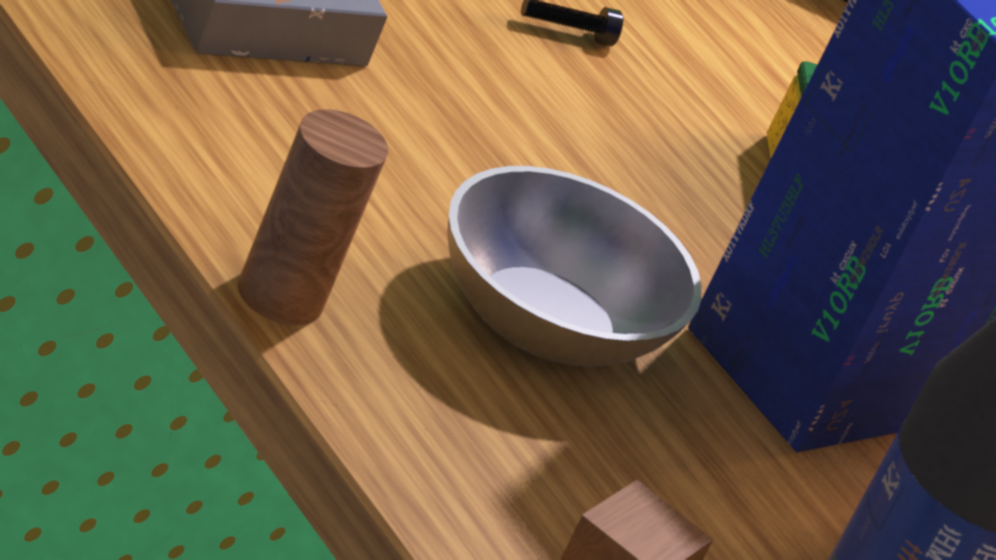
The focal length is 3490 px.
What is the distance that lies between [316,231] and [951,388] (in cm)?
24.2

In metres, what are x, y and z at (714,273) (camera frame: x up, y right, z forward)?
(0.002, 0.078, 1.261)

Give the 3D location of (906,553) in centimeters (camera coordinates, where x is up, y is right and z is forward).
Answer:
(-8.2, 12.3, 105.3)

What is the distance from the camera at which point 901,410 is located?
126.1cm

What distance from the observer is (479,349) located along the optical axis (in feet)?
4.006

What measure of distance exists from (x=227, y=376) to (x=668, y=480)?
0.155 m

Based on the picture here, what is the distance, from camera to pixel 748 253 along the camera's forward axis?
124.6 cm

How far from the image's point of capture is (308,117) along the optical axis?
3.832 ft

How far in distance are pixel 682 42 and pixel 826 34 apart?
80mm

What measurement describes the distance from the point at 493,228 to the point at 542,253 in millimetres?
22

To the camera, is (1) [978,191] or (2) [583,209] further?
(2) [583,209]

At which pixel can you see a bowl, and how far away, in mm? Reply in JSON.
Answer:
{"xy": [569, 266], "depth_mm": 1269}

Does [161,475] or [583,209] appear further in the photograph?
[161,475]

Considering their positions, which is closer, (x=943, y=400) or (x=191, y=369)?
(x=943, y=400)

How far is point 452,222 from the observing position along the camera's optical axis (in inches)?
47.92

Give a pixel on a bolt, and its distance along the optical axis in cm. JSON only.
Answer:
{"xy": [579, 19], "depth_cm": 140.6}

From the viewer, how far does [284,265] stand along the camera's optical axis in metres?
1.179

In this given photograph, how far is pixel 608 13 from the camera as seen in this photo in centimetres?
140.6

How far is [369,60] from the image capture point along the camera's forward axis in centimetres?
133.7
